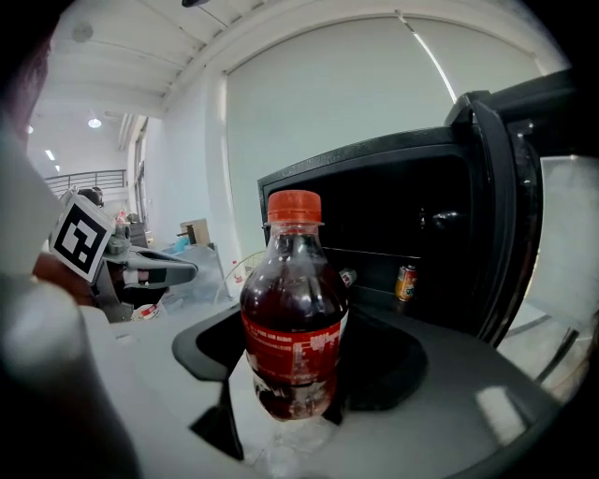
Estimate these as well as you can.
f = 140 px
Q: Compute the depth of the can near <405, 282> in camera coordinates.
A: 0.342 meters
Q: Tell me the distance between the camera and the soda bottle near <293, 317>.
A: 0.054 meters
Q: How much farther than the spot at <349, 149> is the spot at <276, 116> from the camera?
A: 0.660 meters
